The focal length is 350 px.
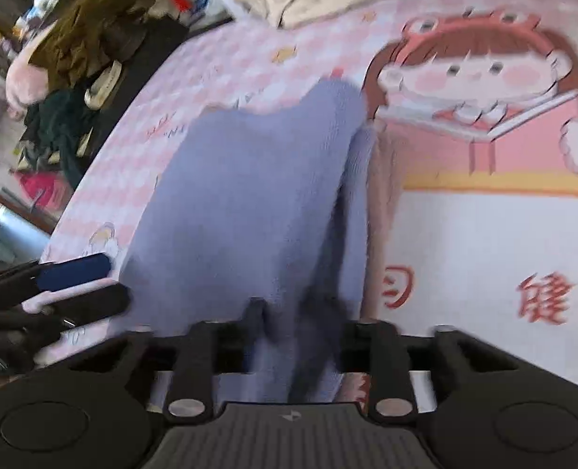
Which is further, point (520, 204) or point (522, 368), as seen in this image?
point (520, 204)

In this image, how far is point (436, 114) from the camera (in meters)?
0.23

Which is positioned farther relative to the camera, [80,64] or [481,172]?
[80,64]

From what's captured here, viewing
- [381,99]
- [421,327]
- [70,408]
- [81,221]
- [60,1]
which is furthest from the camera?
[60,1]

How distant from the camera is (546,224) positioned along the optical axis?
0.511 feet

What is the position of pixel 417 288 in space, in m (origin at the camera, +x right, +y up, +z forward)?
(0.069, -0.029, 0.180)

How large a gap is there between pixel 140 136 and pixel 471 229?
455mm

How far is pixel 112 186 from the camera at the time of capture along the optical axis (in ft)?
1.43

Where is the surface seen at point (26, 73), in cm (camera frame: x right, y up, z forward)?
(-57.9, 34.7, 55.6)

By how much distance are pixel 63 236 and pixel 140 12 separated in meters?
0.51

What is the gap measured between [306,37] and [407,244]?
0.999ft

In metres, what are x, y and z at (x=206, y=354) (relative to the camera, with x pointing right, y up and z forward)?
(-0.019, -0.028, 0.078)

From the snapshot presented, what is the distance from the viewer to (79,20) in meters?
0.50

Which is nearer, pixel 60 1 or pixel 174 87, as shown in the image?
pixel 174 87

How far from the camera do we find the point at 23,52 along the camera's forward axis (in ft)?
1.84

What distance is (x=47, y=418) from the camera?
45 mm

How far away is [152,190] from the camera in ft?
1.22

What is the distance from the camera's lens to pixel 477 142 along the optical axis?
0.661ft

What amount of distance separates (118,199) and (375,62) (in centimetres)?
33.6

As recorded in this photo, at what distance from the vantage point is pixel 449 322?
0.532 ft

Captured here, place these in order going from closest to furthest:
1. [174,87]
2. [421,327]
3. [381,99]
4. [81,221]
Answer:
[421,327], [381,99], [81,221], [174,87]

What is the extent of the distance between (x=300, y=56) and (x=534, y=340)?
1.152 feet

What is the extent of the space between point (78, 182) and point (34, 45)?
0.37 m
